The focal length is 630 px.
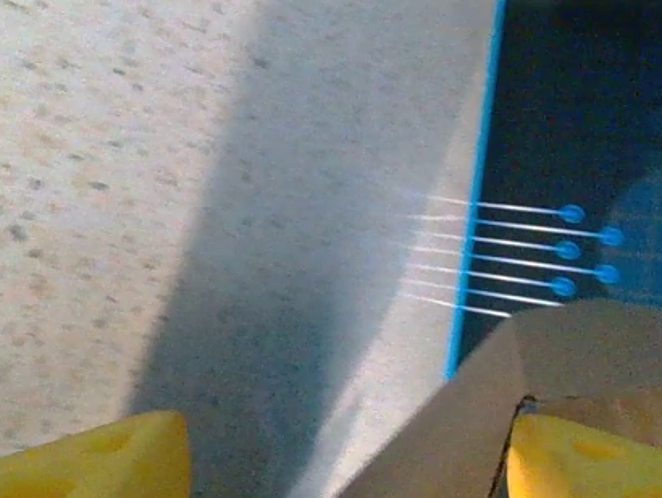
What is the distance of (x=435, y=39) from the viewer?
0.437 m

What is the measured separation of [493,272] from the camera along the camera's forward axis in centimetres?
65.5

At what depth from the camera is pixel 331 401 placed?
0.348 m

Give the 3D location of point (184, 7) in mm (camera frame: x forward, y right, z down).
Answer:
(194, -46, -76)

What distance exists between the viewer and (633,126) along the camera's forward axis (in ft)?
2.004

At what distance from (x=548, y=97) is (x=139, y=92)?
55.6cm

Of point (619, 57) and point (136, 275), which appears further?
point (619, 57)

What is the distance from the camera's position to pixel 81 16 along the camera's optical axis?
0.521 ft

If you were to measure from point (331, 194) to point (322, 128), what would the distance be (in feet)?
0.119

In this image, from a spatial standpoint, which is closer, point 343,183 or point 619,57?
point 343,183

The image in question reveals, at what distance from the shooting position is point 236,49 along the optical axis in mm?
221

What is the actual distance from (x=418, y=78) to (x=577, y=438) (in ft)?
1.184

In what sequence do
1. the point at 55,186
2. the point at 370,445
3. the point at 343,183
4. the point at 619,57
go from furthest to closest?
the point at 619,57
the point at 370,445
the point at 343,183
the point at 55,186

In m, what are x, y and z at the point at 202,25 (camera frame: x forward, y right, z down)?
(0.203, -0.042, -0.073)

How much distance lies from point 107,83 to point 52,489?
4.90 inches

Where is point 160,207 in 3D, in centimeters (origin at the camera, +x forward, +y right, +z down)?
(19.7, -5.3, -1.3)

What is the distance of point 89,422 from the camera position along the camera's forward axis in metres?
0.182

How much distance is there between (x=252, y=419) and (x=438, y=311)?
301 mm

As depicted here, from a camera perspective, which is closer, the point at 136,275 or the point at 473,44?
the point at 136,275

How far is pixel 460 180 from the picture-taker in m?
0.559

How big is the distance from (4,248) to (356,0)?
222 millimetres

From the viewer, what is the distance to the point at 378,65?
34.7cm

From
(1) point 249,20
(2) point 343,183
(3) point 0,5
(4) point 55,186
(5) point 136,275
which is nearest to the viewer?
(3) point 0,5
